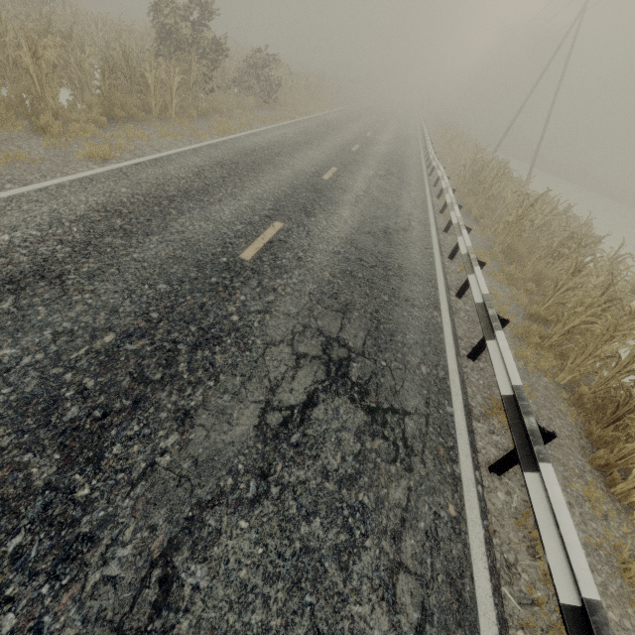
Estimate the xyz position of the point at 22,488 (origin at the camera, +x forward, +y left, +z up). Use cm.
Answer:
(218, 203, -117)

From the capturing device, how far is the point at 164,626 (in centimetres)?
190

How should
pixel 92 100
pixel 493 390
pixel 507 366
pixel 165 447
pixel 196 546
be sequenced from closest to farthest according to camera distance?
pixel 196 546 → pixel 165 447 → pixel 507 366 → pixel 493 390 → pixel 92 100

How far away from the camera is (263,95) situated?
17.4 meters

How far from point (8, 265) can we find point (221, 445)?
3.36 meters

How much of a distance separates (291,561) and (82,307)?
327 centimetres

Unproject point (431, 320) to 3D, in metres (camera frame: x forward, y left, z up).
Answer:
(5.55, -1.99, -0.06)

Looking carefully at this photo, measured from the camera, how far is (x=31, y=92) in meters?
7.15

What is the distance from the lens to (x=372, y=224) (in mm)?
8062

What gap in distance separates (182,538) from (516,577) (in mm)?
2989

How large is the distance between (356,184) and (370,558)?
1010 cm

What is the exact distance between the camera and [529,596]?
284cm

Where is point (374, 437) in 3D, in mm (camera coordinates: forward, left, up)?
(3385, -608, -1275)

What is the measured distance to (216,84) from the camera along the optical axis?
48.7ft

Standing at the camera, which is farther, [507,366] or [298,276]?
[298,276]

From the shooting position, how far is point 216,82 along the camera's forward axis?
1480 cm

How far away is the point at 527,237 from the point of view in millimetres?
10867

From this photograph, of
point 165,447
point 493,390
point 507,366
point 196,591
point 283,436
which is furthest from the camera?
point 493,390

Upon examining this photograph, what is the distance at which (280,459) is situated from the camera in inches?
113

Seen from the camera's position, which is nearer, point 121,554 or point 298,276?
point 121,554
